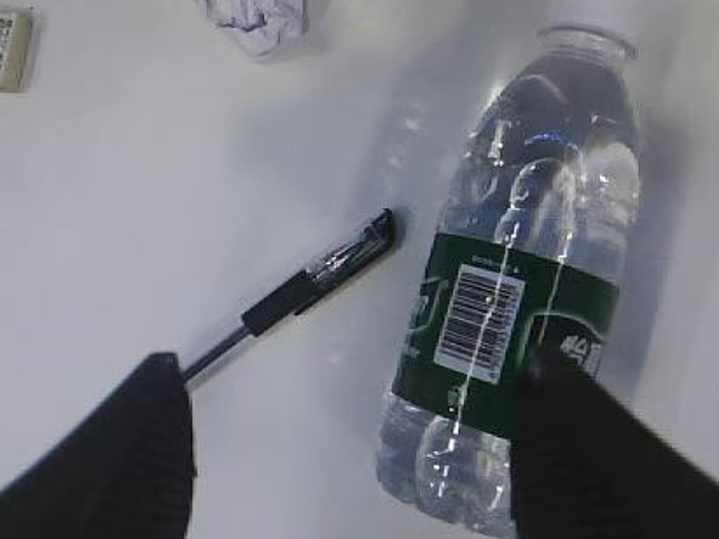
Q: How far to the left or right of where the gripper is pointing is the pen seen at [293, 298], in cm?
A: 1.6 cm to the left to line up with the pen seen at [293, 298].
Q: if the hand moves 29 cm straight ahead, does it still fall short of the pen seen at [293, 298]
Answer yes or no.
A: No
